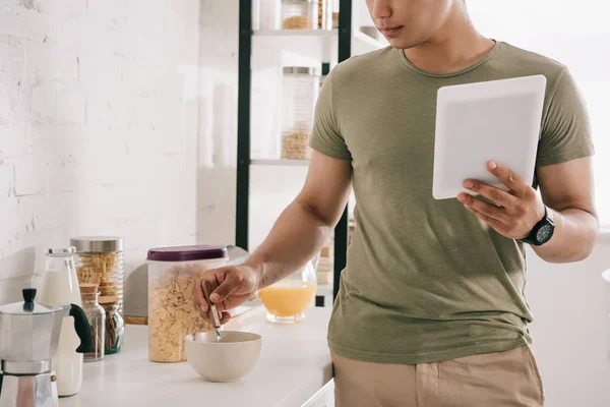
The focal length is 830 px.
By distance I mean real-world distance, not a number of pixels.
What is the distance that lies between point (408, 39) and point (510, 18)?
2173mm

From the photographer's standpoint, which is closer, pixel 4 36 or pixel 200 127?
pixel 4 36

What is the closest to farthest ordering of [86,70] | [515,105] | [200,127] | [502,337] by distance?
1. [515,105]
2. [502,337]
3. [86,70]
4. [200,127]

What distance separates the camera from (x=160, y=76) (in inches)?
85.5

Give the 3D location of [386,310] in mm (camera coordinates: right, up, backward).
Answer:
(140, -184, -1420)

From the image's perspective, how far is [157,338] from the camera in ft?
5.09

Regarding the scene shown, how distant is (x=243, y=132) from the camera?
8.67 feet

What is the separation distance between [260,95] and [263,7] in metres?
0.32

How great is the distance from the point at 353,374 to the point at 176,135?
1.05 meters

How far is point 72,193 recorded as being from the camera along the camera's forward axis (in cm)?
177

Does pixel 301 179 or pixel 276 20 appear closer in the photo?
pixel 276 20

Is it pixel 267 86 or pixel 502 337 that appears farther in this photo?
pixel 267 86

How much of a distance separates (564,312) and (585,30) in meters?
1.14

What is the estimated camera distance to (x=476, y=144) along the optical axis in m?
1.16

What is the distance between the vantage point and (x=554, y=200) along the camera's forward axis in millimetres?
1401

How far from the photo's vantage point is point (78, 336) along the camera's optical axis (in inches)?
48.1

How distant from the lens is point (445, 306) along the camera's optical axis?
139 centimetres

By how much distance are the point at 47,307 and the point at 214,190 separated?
148 centimetres

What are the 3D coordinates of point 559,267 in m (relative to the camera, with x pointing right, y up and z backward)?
(1.00, -0.25, -3.25)

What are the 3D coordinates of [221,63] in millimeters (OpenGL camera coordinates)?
(-263, 438, -2596)

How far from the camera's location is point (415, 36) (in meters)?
1.41

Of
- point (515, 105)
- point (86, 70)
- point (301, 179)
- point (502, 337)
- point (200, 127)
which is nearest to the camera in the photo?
point (515, 105)

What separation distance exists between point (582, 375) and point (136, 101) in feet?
7.18
